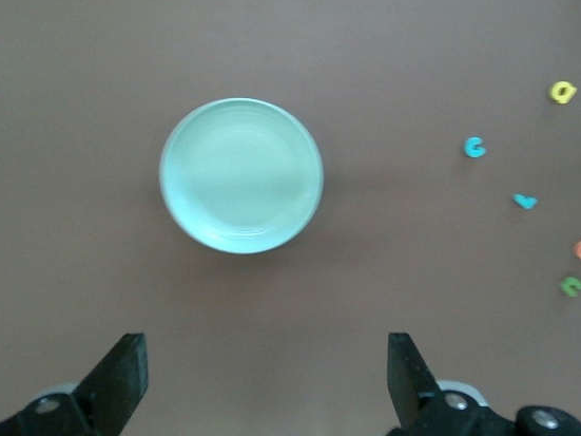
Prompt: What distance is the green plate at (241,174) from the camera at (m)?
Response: 0.522 metres

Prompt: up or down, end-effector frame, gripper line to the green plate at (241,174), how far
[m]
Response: up 0.047 metres

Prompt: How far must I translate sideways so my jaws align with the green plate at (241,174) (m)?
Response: left 0.057 metres

